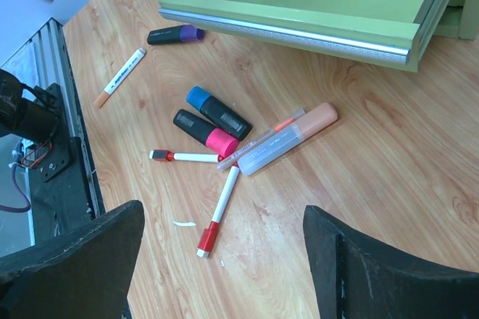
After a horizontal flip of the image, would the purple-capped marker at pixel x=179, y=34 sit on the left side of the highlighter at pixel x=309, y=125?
no
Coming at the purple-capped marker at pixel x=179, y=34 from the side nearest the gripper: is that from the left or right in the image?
right
